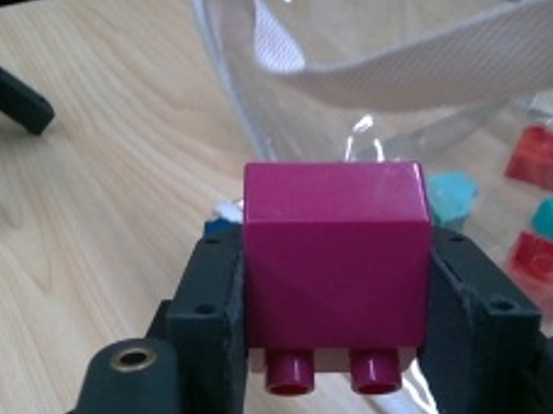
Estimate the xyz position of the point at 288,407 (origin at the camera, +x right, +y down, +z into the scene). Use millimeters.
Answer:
(5, 81, 211)

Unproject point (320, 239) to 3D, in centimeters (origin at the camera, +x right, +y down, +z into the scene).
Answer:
(0.7, 0.5, 8.1)

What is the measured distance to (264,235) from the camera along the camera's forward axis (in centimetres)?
8.1

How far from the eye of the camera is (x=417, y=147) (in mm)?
337

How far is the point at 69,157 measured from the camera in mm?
321

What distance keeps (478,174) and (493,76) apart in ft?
0.648

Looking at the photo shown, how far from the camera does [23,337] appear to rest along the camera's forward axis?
0.756 feet

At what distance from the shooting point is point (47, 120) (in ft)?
1.070

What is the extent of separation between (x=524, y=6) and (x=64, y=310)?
0.216 m

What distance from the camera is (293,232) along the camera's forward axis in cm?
8.1

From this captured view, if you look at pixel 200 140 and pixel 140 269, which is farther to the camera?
pixel 200 140

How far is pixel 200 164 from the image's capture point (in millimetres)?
320

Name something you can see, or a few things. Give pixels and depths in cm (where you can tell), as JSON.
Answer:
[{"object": "magenta block", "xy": [337, 256], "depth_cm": 8.1}, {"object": "clear bag", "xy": [454, 57]}]

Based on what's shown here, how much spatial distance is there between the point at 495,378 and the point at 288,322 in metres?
0.031

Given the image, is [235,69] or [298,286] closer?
[298,286]

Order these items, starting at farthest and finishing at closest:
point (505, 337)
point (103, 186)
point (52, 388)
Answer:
1. point (103, 186)
2. point (52, 388)
3. point (505, 337)

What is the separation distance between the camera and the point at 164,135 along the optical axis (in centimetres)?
34.0

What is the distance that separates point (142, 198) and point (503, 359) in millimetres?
255
